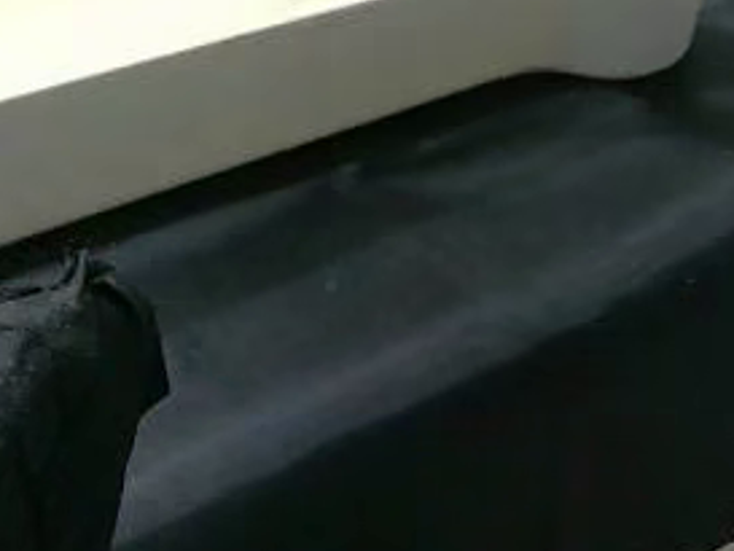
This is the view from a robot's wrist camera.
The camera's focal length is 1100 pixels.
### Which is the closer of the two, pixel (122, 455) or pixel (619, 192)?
Pixel (122, 455)

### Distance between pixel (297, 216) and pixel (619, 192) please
0.081 m

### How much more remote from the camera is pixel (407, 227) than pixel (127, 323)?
0.155 m

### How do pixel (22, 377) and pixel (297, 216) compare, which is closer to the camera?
Pixel (22, 377)

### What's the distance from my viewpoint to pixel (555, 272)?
0.248 m

